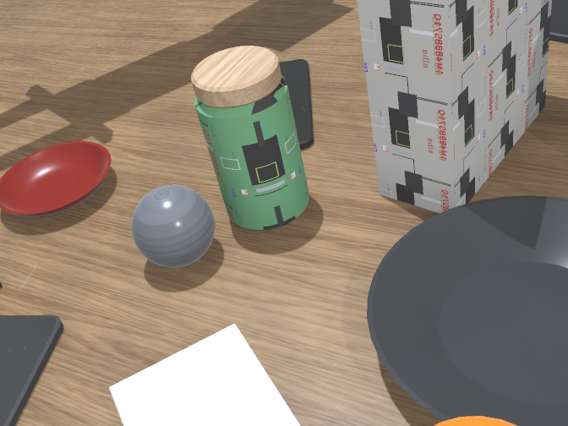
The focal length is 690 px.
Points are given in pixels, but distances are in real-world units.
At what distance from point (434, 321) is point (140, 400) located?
17.0cm

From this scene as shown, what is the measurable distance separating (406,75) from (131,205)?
0.811 ft

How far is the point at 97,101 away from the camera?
69.9 cm

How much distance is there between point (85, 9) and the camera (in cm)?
90.8

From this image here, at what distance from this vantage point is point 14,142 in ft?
2.183

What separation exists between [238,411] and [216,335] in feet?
0.178

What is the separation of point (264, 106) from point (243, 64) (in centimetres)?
3.2

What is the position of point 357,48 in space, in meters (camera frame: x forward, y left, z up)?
(0.686, -0.074, 0.163)

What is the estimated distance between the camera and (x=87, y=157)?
600mm

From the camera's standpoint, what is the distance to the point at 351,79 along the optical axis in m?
0.642

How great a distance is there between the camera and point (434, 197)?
47.0 cm

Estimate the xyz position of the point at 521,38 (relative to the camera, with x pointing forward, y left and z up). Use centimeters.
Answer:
(47.1, -16.2, 11.9)

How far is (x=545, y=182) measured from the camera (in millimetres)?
482

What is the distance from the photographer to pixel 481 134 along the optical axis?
1.518ft

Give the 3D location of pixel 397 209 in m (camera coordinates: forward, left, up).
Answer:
(0.489, -0.081, 0.003)

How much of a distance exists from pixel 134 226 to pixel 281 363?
0.137 meters

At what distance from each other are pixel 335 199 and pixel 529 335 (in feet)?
0.590

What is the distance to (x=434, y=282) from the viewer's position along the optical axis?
0.418 metres
